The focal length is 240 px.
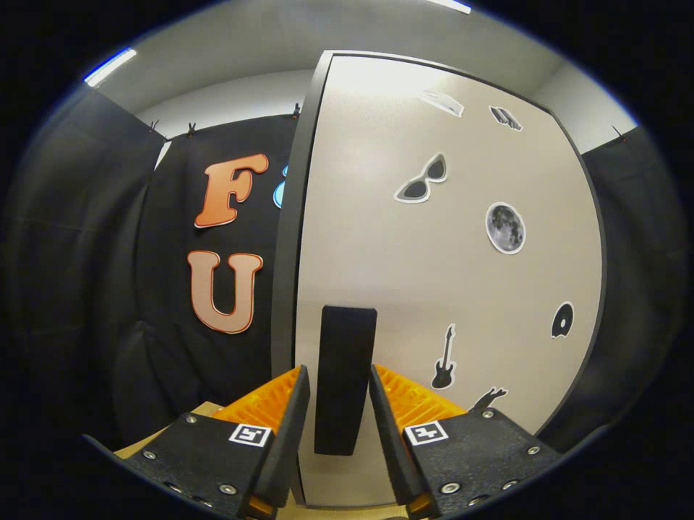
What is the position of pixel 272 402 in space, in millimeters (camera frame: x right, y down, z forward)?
(-35, 77, 89)

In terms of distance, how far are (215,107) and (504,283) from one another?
60.77 inches

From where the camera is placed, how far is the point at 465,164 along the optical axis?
6.55 inches

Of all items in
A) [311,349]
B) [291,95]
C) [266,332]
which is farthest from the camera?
[291,95]

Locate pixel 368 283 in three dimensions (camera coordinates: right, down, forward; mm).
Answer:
(14, 18, 155)

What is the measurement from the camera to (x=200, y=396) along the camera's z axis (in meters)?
0.67

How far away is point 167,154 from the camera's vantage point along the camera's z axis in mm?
826

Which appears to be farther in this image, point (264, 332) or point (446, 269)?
point (264, 332)

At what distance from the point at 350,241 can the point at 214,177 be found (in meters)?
0.89

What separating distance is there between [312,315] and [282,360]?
0.04 meters

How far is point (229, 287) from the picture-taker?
70.2 centimetres

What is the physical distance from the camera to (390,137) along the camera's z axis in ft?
0.55

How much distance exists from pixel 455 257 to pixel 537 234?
0.10 metres

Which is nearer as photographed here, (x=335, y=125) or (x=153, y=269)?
(x=335, y=125)

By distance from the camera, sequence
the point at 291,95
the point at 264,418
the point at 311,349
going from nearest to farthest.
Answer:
the point at 264,418 < the point at 311,349 < the point at 291,95

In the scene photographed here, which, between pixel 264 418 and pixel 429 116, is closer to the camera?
pixel 264 418

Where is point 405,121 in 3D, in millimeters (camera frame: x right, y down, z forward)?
(52, -140, 170)

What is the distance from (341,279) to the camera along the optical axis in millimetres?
155

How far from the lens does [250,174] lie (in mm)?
765

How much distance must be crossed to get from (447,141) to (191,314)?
3.000 ft

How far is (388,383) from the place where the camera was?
0.365ft

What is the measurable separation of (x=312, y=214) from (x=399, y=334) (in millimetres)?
112

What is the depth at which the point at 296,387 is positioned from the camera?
0.353 feet
